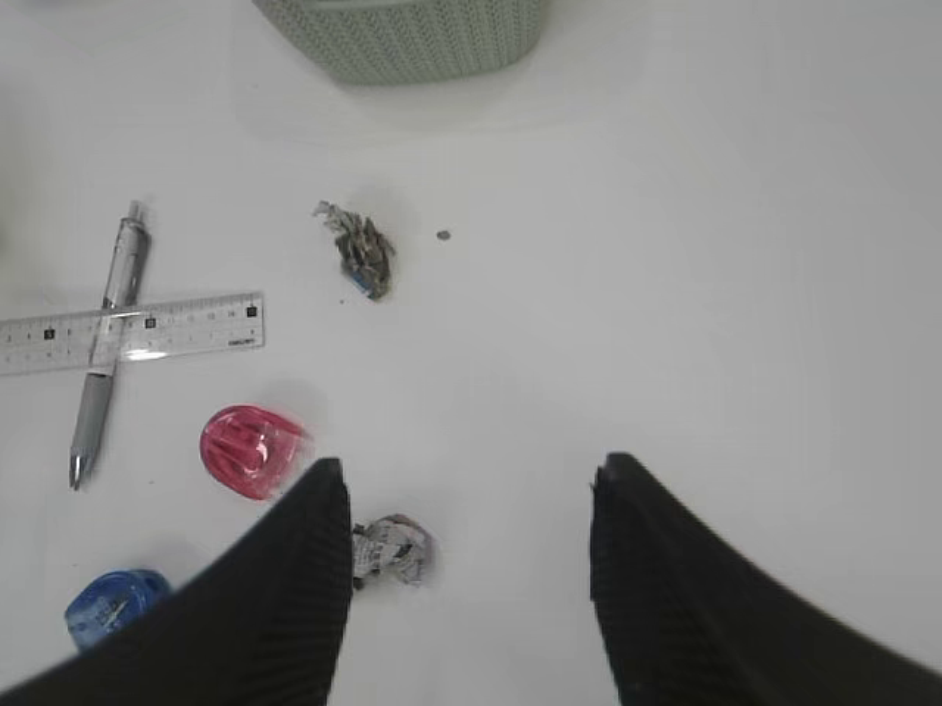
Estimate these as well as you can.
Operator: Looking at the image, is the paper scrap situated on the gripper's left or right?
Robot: Left
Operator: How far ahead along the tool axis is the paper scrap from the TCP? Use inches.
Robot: Roughly 5.0 inches
